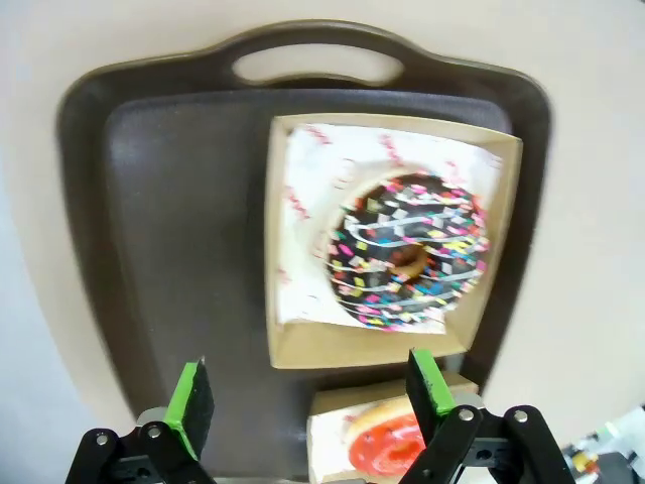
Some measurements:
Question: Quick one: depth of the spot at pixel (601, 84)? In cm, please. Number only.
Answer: 20.0

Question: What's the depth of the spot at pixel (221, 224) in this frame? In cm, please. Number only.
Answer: 21.0

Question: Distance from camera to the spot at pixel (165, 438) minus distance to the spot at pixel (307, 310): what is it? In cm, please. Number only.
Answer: -15.1

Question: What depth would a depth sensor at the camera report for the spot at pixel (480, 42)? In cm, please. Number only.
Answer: 18.5

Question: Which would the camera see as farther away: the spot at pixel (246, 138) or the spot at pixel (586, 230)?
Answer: spot at pixel (586, 230)

